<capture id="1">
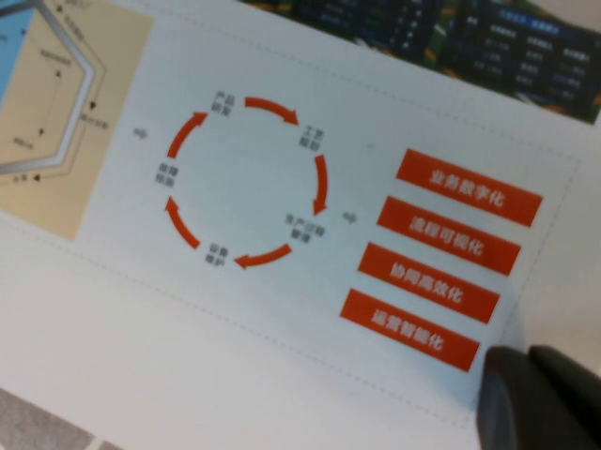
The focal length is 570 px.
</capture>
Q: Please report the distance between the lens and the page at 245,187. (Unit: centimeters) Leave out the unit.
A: 14.3
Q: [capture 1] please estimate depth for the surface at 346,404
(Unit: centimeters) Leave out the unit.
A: 13.7
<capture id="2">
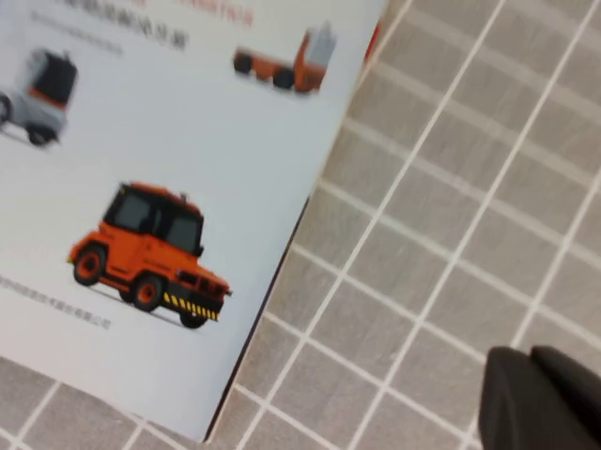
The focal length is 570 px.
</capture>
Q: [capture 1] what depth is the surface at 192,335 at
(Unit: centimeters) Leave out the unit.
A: 14.5
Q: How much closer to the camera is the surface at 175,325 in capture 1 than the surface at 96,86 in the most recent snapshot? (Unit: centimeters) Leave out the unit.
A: 18.0
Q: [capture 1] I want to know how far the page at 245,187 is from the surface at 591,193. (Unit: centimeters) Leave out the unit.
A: 7.9
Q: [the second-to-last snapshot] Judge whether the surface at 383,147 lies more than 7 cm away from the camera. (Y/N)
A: Y.
